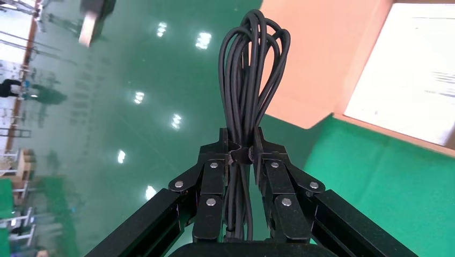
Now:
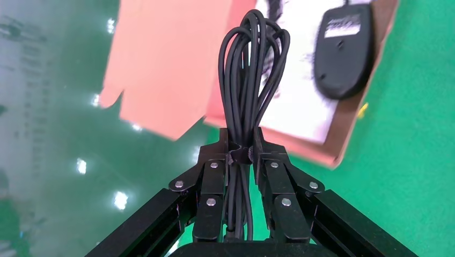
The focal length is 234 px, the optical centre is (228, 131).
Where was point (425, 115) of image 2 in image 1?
out of view
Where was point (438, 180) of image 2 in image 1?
out of view
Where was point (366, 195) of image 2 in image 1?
out of view
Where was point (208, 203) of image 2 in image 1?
on the gripper
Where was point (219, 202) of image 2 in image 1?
on the gripper
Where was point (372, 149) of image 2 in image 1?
out of view
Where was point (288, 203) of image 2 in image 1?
on the gripper
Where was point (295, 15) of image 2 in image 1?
[437, 33]
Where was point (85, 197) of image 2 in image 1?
hidden
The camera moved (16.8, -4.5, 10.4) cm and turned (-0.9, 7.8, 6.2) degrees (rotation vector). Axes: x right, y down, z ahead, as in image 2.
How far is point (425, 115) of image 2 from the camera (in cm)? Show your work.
In image 1: out of view, so can't triangulate
Depth ≈ 22.6 cm
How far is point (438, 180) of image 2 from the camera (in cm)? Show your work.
In image 1: out of view, so can't triangulate
Depth ≈ 22.0 cm
